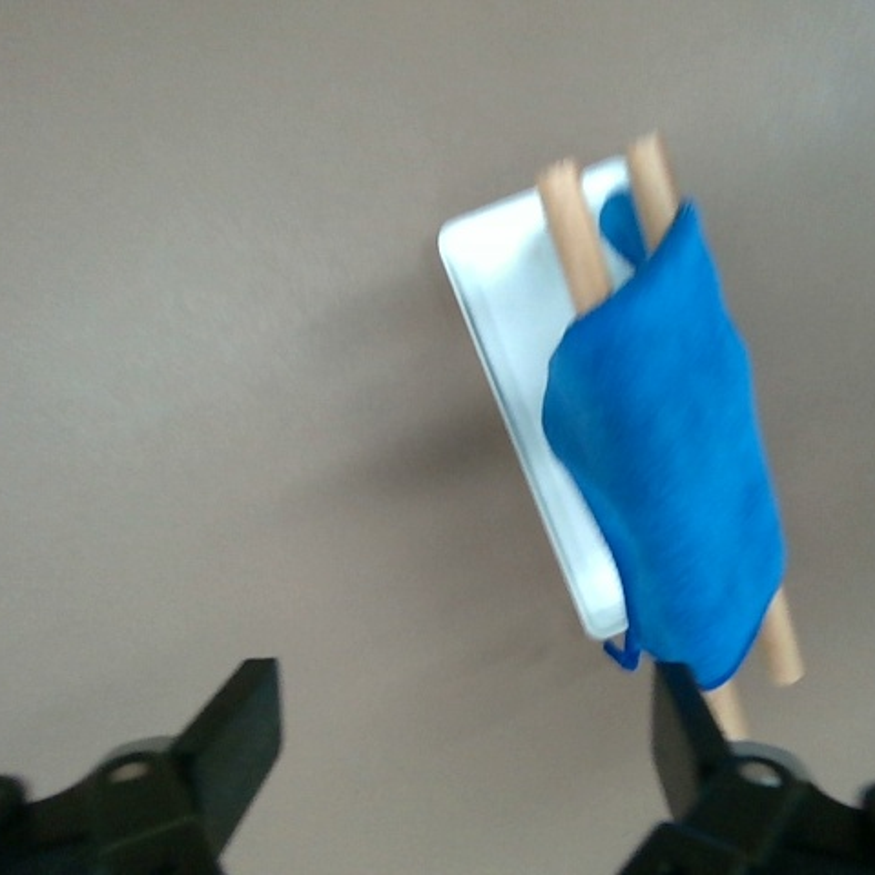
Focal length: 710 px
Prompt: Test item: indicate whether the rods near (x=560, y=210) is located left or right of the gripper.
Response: right

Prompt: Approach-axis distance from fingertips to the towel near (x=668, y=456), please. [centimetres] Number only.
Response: 8.6

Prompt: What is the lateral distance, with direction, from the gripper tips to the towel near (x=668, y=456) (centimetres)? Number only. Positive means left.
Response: -6.5

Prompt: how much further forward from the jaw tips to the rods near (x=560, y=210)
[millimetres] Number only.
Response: 73

